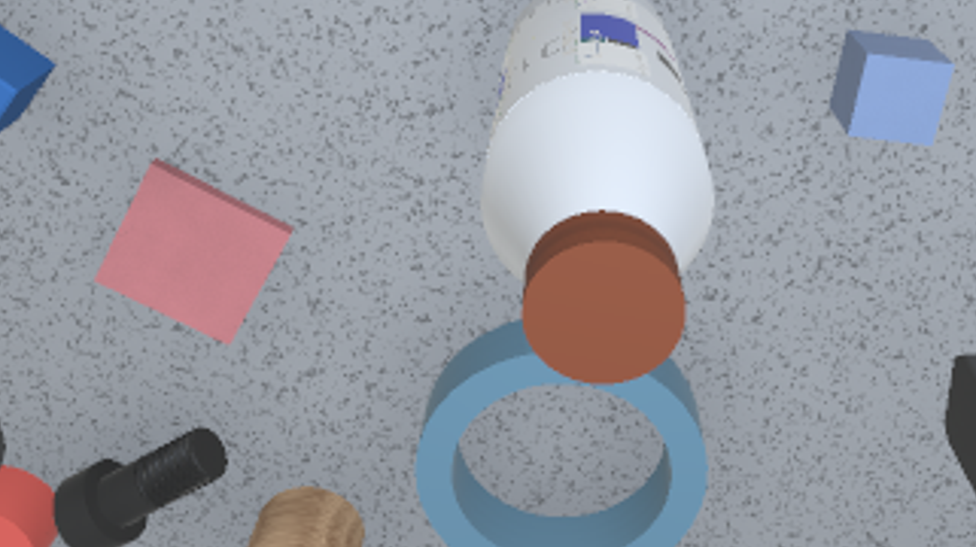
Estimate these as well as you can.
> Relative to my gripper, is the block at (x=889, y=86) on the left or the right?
right
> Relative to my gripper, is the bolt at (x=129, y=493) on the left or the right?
left
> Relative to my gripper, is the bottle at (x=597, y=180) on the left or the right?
right
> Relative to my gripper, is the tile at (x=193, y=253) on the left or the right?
left
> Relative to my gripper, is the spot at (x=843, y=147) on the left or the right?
right
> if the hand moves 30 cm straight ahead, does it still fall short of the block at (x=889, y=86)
no
